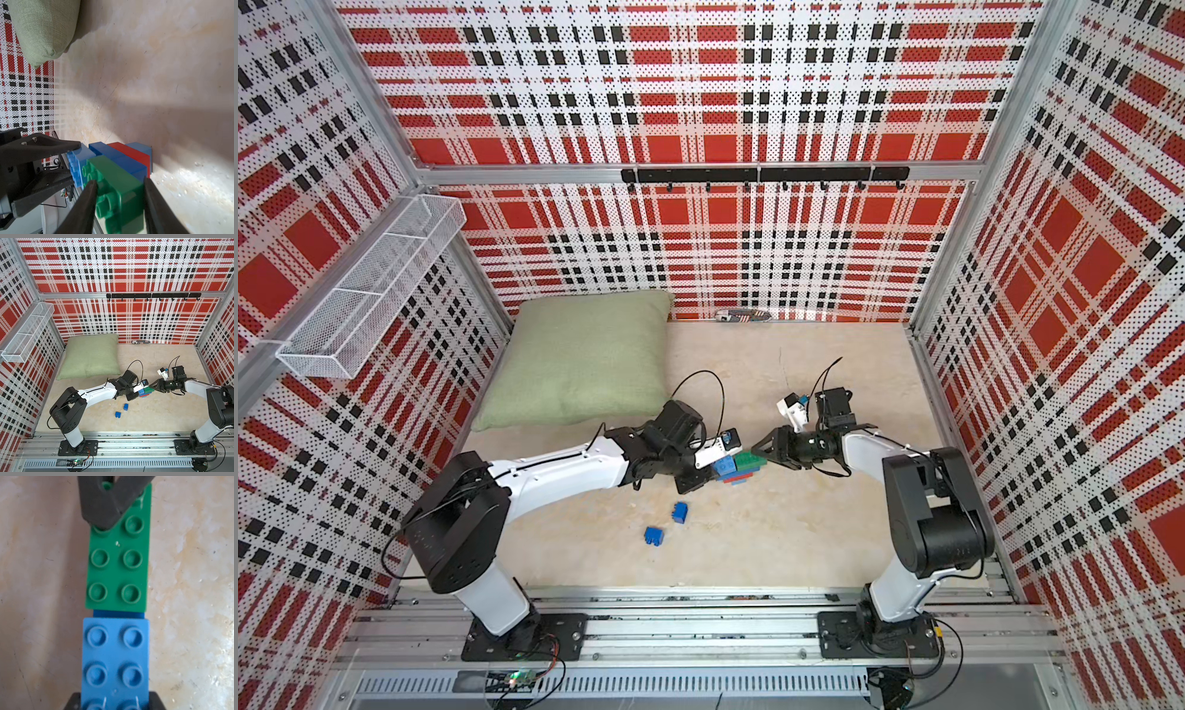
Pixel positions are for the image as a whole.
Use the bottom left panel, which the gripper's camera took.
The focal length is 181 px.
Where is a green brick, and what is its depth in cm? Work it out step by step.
Position in the image: (117, 566)
Edge pixels: (89, 546), (148, 549)
Size in the image = √((148 - 89)² + (549 - 546)²) = 59 px
Actual size ≈ 2.8 cm
Distance from the camera = focal length × actual size / size in the image = 181 × 2.8 / 59 = 8.6 cm
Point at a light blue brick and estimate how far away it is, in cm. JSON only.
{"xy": [115, 658], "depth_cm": 7.9}
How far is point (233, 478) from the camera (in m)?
0.174
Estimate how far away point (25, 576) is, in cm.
18.5
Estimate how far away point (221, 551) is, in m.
0.166
